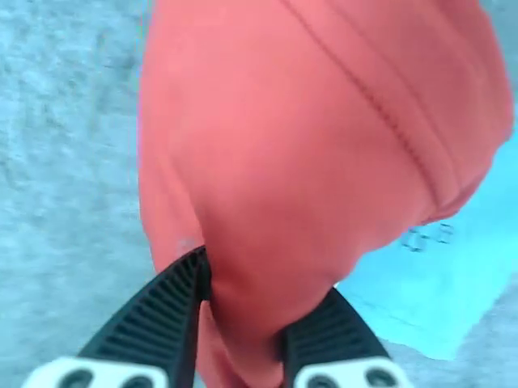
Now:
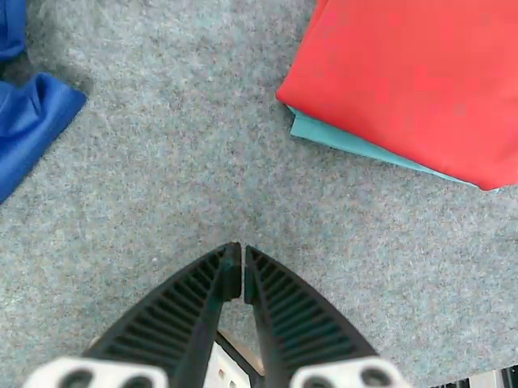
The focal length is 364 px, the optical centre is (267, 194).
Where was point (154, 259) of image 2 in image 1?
hidden
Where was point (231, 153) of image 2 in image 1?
hidden
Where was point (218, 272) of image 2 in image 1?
on the gripper
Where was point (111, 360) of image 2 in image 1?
on the gripper
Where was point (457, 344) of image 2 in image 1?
out of view
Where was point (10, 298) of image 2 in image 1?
out of view
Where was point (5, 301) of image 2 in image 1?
out of view
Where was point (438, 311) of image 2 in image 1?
out of view
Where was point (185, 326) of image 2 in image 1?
on the gripper
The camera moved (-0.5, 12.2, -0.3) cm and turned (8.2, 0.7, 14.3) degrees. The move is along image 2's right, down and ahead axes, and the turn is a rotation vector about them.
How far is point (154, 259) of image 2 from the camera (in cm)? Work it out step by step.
Same point in image 1: hidden, so can't triangulate
Estimated depth ≈ 24.0 cm
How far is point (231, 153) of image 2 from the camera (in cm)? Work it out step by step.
Same point in image 1: hidden, so can't triangulate
Estimated depth ≈ 24.0 cm
